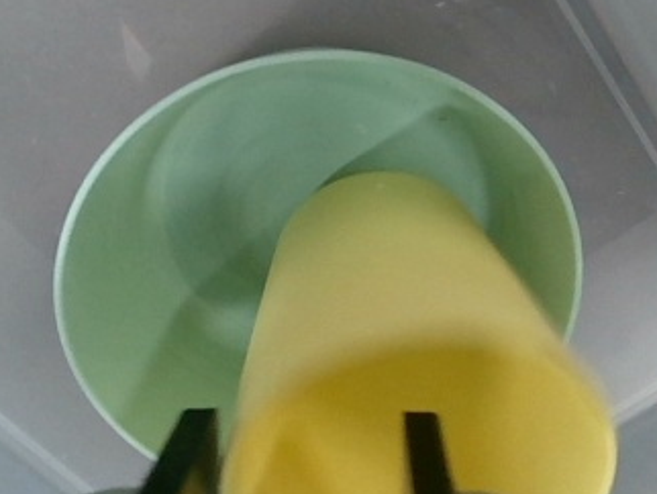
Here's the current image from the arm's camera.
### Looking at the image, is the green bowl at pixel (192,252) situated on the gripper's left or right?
left

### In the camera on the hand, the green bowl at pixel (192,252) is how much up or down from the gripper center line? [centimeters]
up 3.0 cm

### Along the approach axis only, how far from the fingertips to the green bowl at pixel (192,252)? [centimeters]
6.2 cm

